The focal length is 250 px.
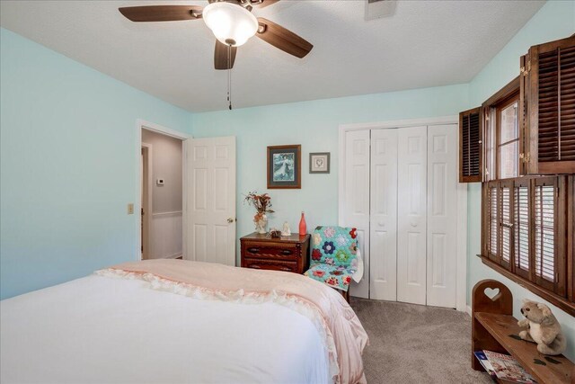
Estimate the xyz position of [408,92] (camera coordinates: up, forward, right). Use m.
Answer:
(1.15, 2.92, 1.39)

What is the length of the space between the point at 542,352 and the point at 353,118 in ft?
8.37

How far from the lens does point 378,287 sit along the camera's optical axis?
10.0ft

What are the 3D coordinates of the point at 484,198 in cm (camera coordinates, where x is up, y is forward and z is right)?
(-6, 233, 181)

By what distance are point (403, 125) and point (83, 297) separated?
3198mm

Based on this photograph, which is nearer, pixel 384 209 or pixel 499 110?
pixel 499 110

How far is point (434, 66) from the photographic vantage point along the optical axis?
7.71 feet

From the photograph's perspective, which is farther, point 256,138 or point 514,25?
point 256,138

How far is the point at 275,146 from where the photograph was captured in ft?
11.1

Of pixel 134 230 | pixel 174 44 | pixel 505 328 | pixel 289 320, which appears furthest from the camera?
pixel 134 230

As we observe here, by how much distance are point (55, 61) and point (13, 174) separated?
992 millimetres

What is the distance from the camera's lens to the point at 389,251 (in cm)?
301

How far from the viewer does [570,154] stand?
3.99 ft

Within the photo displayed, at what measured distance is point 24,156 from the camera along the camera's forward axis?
1.93 meters

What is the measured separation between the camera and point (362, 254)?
10.1 ft

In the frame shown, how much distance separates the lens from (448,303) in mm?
2832

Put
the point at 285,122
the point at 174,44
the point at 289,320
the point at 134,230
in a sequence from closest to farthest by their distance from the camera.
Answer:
the point at 289,320
the point at 174,44
the point at 134,230
the point at 285,122

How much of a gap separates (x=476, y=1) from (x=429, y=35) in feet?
1.13

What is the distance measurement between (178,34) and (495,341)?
3259 mm

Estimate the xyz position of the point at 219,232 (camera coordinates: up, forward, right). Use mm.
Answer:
(-564, 3543, -946)

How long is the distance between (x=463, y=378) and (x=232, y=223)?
2765 millimetres

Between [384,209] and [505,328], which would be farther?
[384,209]

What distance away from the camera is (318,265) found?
2803 mm
